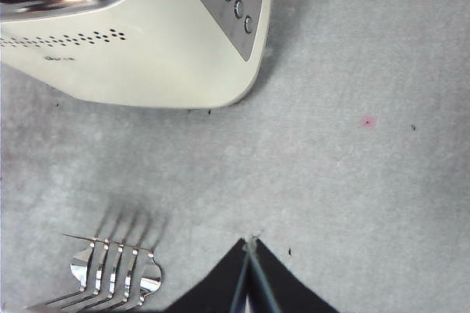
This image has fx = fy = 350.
Q: How far does the TCP still need to travel forward to reach the level of the rack at (108, 269)?
(A) 2.7cm
(B) 10.0cm
(C) 5.2cm
(D) 19.2cm
A: D
Q: Q: how far are the fingertips from the toaster at (155, 62)?
(A) 45.3cm
(B) 11.2cm
(C) 17.9cm
(D) 28.5cm
A: C
Q: Going by the picture from the wrist, should the gripper shift up or shift down to point at the rack at (108, 269)?
(A) up
(B) down
A: B
Q: Is the rack at (108, 269) on the gripper's right or left side?
(A) left
(B) right
A: A
